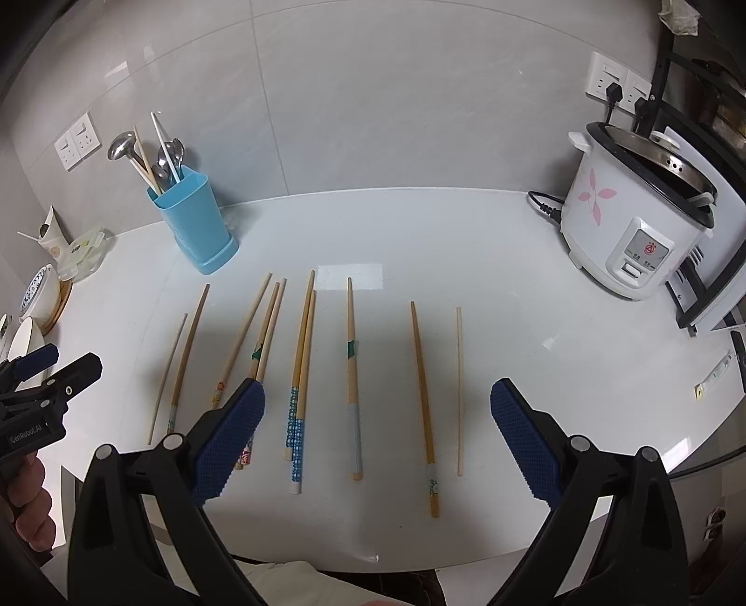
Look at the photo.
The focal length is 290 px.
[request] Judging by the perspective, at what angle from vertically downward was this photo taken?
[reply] 35°.
